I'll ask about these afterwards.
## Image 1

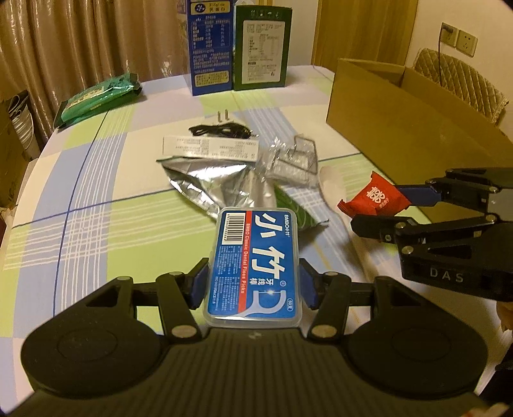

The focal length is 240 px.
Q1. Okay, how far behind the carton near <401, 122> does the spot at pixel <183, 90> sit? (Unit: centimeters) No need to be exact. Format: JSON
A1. {"result_cm": 23}

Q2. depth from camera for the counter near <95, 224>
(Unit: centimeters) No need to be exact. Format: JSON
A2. {"result_cm": 24}

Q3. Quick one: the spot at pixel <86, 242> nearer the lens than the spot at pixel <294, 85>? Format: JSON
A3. {"result": true}

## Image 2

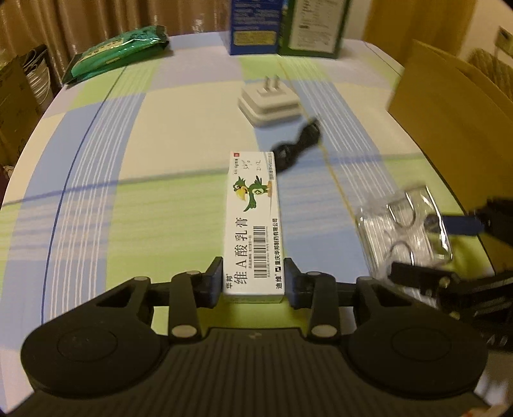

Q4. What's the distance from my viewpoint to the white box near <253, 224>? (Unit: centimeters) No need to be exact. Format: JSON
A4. {"result_cm": 16}

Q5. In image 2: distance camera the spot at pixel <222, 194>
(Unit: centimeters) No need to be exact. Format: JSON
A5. {"result_cm": 21}

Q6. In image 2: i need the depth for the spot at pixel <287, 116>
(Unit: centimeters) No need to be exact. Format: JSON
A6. {"result_cm": 26}

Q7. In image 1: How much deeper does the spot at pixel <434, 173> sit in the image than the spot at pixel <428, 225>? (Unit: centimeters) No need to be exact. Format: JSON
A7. {"result_cm": 12}

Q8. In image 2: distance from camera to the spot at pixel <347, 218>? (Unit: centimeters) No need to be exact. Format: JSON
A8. {"result_cm": 20}

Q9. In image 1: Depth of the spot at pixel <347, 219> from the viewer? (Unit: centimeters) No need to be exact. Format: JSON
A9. {"result_cm": 26}

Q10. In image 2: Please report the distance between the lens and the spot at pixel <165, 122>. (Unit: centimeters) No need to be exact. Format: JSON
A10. {"result_cm": 26}

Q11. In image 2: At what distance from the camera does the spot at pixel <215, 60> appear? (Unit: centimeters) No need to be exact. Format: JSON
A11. {"result_cm": 36}

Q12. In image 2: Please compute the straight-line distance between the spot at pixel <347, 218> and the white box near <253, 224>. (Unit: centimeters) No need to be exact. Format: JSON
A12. {"result_cm": 9}

